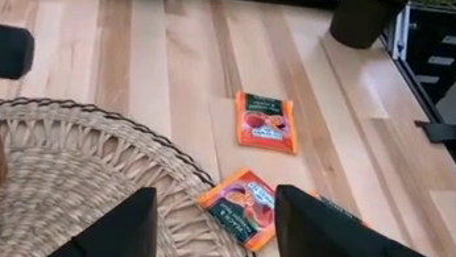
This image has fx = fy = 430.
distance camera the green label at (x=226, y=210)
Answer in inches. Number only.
14.5
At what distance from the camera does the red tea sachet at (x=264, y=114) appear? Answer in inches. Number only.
18.5
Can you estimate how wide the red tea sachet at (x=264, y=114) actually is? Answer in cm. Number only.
6.4
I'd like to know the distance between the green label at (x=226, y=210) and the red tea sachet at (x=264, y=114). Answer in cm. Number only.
14.3
